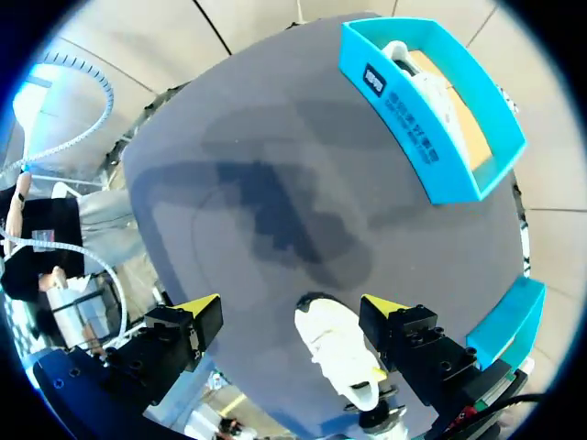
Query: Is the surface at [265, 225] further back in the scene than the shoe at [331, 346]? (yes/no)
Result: Yes.
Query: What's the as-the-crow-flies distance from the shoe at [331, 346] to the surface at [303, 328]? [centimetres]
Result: 5.8 centimetres.
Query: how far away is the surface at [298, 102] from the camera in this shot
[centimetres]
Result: 34.5 centimetres.
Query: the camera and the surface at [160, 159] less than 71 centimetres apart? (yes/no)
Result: Yes.
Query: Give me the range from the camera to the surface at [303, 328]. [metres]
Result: 0.293 metres.
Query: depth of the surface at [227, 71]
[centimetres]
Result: 36.6 centimetres.
